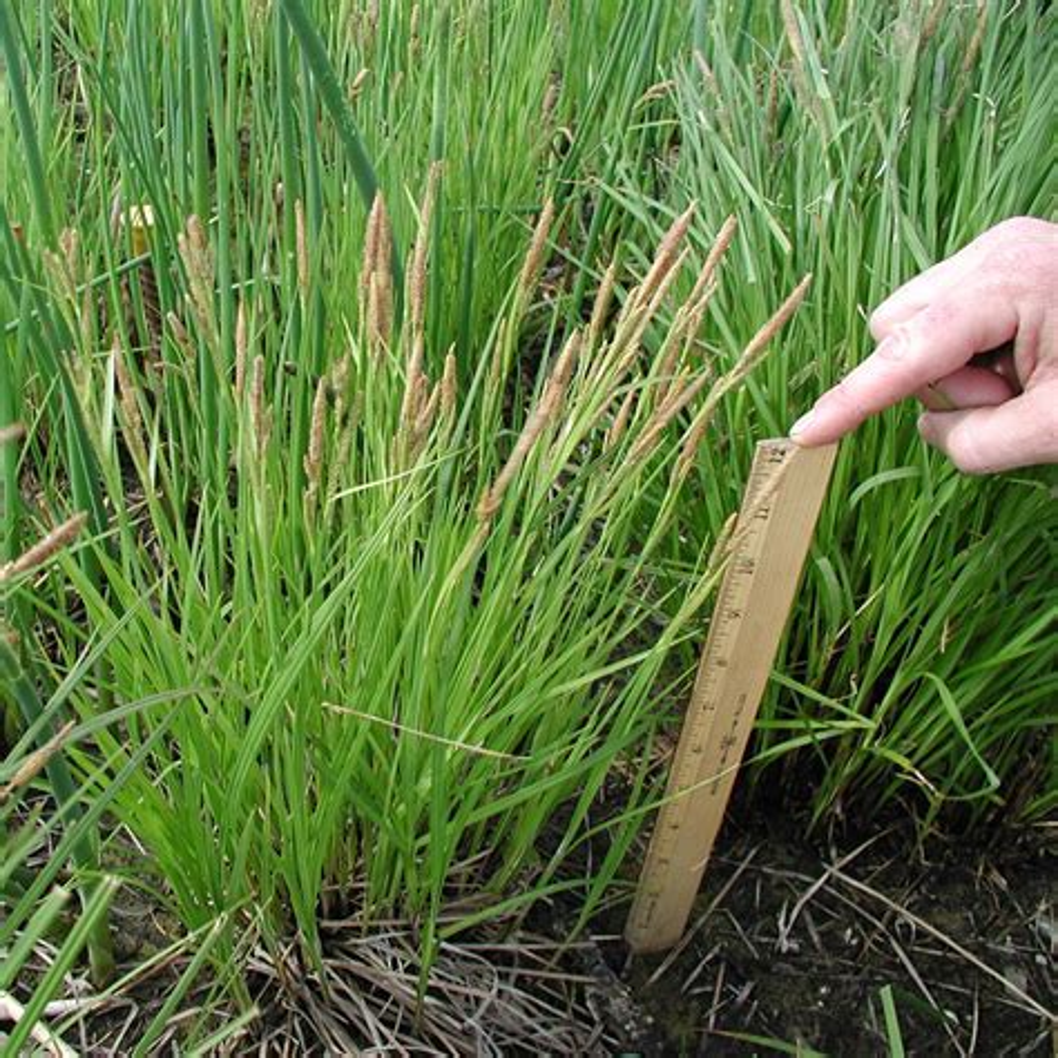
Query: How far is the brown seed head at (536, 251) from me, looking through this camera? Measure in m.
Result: That's 1.046 meters.
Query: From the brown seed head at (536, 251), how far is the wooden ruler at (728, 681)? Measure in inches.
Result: Around 11.1 inches.
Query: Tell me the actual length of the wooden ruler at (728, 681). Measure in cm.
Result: Best guess, 30.5 centimeters.
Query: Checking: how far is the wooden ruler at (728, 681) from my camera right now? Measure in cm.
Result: Somewhere near 115.3 centimeters.
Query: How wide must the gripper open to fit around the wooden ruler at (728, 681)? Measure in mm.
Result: I'd say 35 millimeters.
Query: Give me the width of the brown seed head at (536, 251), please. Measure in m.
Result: Around 0.008 meters, I'd say.
